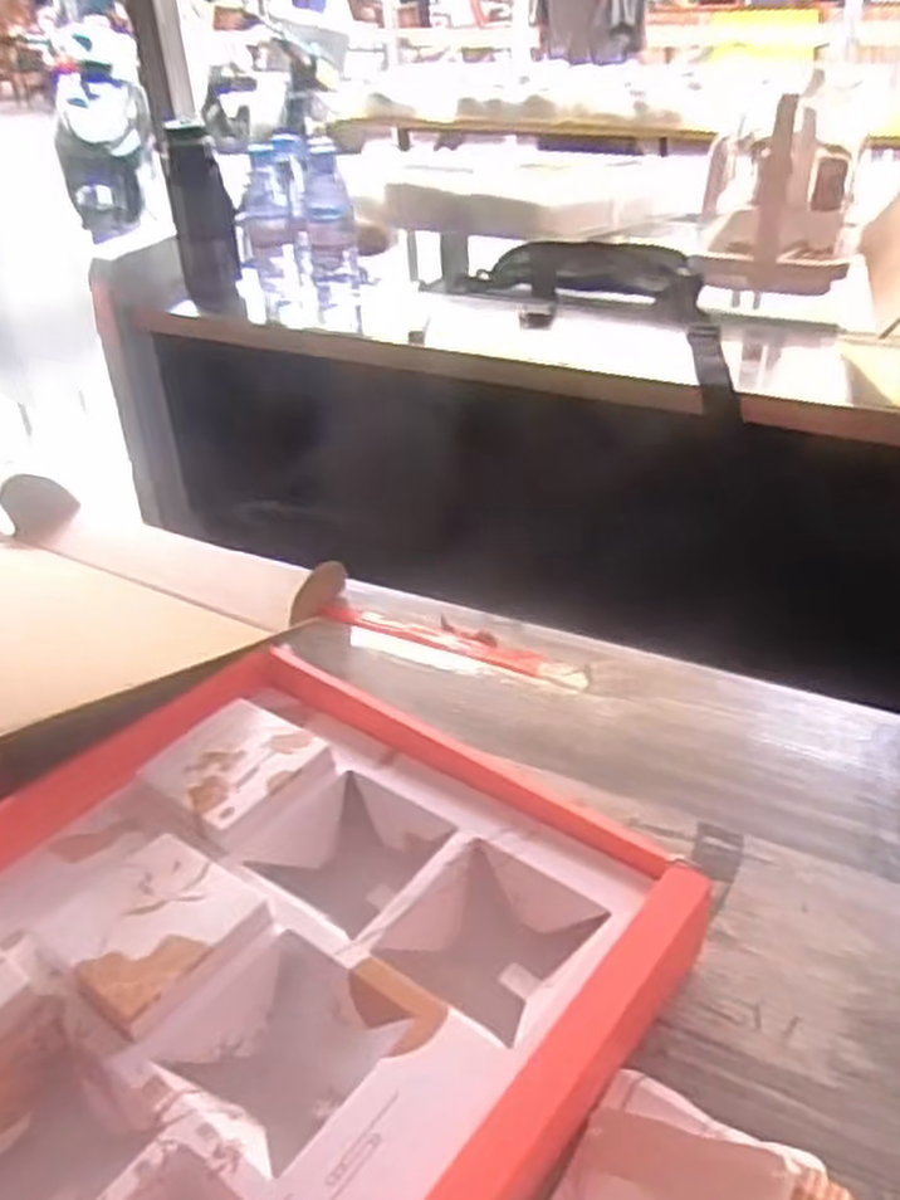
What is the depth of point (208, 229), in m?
1.25
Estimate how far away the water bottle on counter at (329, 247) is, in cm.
117.9
